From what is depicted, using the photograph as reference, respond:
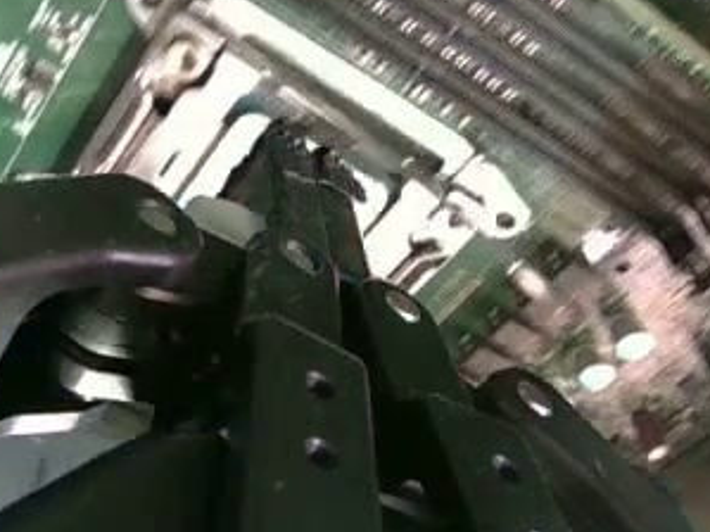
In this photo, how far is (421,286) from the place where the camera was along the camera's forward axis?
0.23 metres

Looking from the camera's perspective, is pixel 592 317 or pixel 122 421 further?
pixel 592 317

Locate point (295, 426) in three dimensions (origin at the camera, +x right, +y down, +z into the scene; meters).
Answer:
(-0.005, 0.014, 0.084)

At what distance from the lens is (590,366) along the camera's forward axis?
0.781 ft

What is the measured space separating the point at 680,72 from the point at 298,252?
11.0 cm

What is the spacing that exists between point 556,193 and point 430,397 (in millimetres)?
125

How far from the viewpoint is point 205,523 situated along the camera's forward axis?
0.254ft

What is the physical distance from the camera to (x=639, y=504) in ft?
0.36

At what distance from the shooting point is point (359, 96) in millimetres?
200

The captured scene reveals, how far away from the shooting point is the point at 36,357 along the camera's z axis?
4.07 inches

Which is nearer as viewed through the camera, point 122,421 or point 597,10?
point 122,421

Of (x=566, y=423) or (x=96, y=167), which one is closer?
(x=566, y=423)

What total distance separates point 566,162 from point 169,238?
0.405 feet

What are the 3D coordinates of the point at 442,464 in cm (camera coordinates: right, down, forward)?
(0.8, 1.9, 9.3)

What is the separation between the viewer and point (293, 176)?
0.472 feet

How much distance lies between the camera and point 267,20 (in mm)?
189

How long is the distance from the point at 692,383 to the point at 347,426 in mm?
186

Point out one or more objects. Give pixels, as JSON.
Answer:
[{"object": "cpu cover", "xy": [269, 119]}]
